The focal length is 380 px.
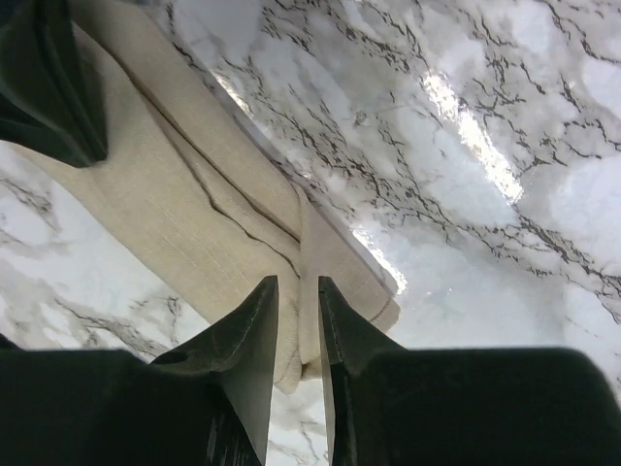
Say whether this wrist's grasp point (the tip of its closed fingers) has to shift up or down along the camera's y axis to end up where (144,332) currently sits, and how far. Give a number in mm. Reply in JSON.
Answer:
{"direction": "down", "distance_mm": 42}

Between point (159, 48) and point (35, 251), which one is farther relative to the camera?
point (35, 251)

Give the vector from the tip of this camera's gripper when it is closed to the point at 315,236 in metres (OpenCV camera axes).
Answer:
(0.007, -0.019, 0.035)

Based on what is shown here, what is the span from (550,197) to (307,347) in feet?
0.450

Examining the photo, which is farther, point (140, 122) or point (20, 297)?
point (20, 297)

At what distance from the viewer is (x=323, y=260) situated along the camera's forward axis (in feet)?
0.615

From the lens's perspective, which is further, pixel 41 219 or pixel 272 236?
pixel 41 219

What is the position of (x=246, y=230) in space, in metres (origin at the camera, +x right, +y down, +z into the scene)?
(-0.032, -0.002, 0.183)

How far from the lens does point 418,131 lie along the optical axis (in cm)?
16.5

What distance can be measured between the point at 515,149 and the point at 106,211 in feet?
0.643

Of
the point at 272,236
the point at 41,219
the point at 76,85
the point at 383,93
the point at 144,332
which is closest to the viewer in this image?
the point at 76,85

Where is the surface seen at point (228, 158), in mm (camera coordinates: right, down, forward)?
(-39, -35, 175)

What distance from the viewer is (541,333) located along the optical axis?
19.9 centimetres

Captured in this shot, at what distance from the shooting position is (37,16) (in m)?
0.109

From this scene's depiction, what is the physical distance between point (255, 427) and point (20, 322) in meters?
0.247

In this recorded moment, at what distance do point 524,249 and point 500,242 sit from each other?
0.012 m

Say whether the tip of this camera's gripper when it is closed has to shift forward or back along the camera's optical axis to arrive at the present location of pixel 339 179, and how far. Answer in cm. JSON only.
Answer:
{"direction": "forward", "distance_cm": 3.0}

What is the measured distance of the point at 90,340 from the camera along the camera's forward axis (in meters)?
0.249

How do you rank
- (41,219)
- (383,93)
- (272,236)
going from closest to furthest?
(383,93), (272,236), (41,219)

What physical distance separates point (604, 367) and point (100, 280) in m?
0.289

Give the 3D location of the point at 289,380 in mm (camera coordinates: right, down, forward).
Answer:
(-13, 80, 209)

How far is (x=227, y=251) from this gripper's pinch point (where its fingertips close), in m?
0.055

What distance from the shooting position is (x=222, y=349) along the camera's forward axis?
81 millimetres

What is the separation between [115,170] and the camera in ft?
0.597

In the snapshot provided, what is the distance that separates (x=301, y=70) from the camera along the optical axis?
0.161 m

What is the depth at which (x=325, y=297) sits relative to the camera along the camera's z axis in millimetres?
118

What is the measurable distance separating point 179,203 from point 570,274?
193 mm
